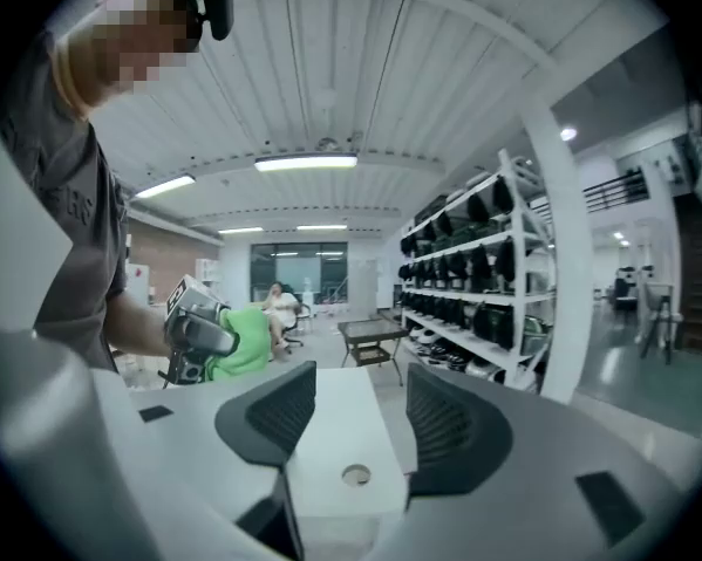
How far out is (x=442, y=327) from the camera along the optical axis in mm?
1734

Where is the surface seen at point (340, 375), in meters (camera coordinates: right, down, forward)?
(-0.047, 0.396, 0.687)

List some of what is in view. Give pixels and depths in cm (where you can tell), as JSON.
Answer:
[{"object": "tabletop", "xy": [334, 387], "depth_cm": 60.5}, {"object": "small round disc", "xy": [356, 476]}]

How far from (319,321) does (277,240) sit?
2572 mm

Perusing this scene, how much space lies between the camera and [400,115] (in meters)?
1.44

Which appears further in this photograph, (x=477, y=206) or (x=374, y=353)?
(x=374, y=353)

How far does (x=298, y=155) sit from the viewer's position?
171.2 centimetres

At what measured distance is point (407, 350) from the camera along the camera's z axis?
103.00 inches

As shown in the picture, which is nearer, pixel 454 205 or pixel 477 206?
pixel 477 206

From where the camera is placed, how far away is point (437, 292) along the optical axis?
175.6cm

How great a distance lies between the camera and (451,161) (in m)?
1.93

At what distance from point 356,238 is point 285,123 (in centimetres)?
350.1

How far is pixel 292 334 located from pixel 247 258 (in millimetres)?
2635

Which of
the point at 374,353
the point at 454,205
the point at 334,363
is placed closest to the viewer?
the point at 454,205

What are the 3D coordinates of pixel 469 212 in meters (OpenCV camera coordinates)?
(0.915, -0.530, 1.153)

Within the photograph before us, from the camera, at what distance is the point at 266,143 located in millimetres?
1808

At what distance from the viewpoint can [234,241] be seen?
15.362ft

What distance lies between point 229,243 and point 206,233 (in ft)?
2.58
